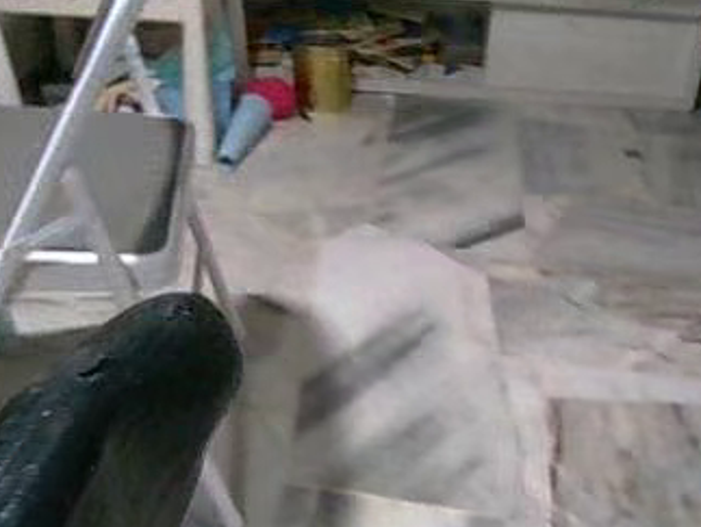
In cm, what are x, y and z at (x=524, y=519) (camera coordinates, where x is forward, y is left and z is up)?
(110.5, -22.3, -32.9)

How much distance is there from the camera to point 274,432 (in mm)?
1237

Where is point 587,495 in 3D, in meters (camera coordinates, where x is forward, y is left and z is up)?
(1.143, -0.316, -0.310)

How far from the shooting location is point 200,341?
96 millimetres

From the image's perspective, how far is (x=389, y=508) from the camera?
1120 millimetres

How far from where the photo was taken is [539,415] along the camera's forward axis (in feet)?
4.195

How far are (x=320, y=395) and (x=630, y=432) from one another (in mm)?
459

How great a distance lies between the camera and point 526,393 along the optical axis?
1.322 meters

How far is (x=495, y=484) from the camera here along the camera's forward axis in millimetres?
1156

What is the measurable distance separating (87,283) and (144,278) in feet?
0.191

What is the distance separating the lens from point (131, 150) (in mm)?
1085

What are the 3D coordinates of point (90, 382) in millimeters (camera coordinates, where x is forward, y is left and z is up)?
(76, 22, -10)

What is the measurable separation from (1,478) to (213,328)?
39 mm

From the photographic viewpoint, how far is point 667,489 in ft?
3.785

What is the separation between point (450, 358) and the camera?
1.391 m
